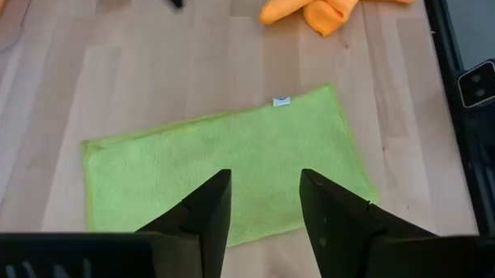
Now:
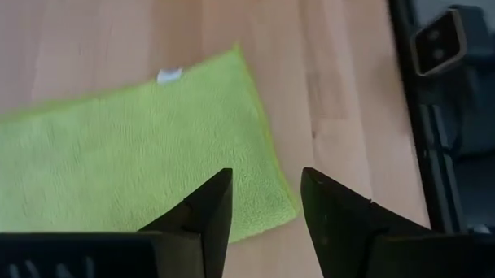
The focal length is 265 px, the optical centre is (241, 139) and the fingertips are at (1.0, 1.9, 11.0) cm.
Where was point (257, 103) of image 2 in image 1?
[344, 123]
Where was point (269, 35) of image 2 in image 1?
[349, 75]
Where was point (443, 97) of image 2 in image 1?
[484, 123]
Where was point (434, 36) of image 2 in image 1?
[476, 79]
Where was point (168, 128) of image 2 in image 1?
[283, 138]
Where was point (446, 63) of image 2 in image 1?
[486, 100]
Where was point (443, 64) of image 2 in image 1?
[484, 100]
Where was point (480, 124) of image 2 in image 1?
out of view
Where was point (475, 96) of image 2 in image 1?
out of view
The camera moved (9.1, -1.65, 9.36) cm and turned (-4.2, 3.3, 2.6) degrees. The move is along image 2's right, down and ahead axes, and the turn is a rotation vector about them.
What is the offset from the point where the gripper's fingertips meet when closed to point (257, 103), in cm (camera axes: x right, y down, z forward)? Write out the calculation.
Same point in image 1: (344, 123)
Lens distortion: small
With the camera's turn undone = (344, 123) rotated by (4.2, -3.3, -2.6) degrees = (326, 100)
Disparity in x = 326 - 257 = 69 px
Pixels from centre = 326 - 241 = 85 px
Depth = (focal length * move right - pixels from centre * move ahead) / disparity = (265 * 9.1 - 85 * 9.36) / 69 = (2411.5 - 795.6) / 69 = 1615.9 / 69 = 23.4 cm
Right of the camera = (x - centre x) * depth / focal length = (257 - 241) * 23.4 / 265 = 1.4 cm
Down from the camera = (y - centre y) * depth / focal length = (103 - 139) * 23.4 / 265 = -3.2 cm
Offset = (right, down, depth) - fingertips = (1.4, -3.2, 23.4) - (1.0, 1.9, 11.0) = (0.4, -5.1, 12.4) cm
Is that point where the fingertips would close? no
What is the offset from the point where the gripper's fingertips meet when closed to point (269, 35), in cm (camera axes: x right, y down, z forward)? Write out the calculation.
Same point in image 1: (349, 75)
Lens distortion: small
With the camera's turn undone = (349, 75) rotated by (4.2, -3.3, -2.6) degrees = (330, 51)
Disparity in x = 330 - 269 = 61 px
Pixels from centre = 330 - 241 = 89 px
Depth = (focal length * move right - pixels from centre * move ahead) / disparity = (265 * 9.1 - 89 * 9.36) / 61 = (2411.5 - 833.04) / 61 = 1578.46 / 61 = 25.9 cm
Right of the camera = (x - centre x) * depth / focal length = (269 - 241) * 25.9 / 265 = 2.7 cm
Down from the camera = (y - centre y) * depth / focal length = (35 - 139) * 25.9 / 265 = -10.2 cm
Offset = (right, down, depth) - fingertips = (2.7, -10.2, 25.9) - (1.0, 1.9, 11.0) = (1.7, -12.1, 14.9) cm
Is that point where the fingertips would close? no
